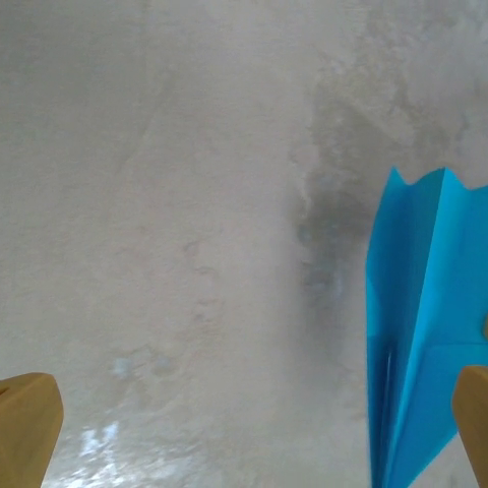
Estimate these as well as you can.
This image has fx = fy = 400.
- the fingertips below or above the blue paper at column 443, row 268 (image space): Below
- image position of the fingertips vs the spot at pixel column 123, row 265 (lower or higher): Lower
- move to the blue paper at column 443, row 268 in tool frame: Right: 10.9 cm, down: 4.0 cm, forward: 12.6 cm
